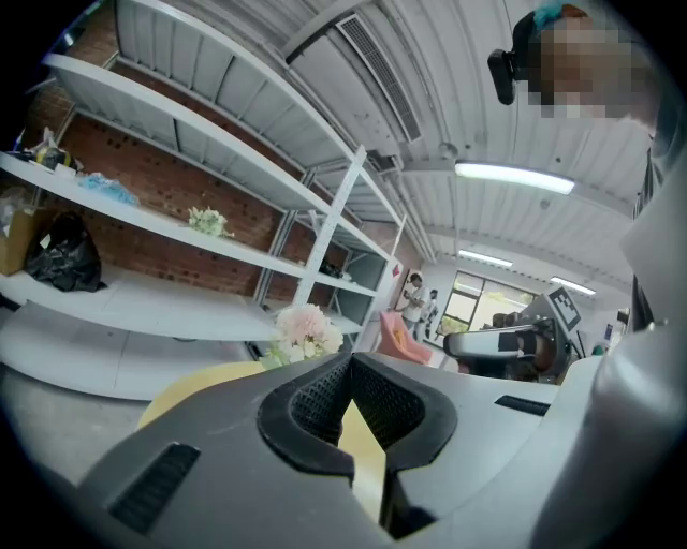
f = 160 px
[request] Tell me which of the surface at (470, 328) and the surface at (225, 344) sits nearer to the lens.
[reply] That's the surface at (225, 344).
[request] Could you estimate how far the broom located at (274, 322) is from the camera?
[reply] I can't see the broom here.
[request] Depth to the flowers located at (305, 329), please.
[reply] Depth: 0.8ft.
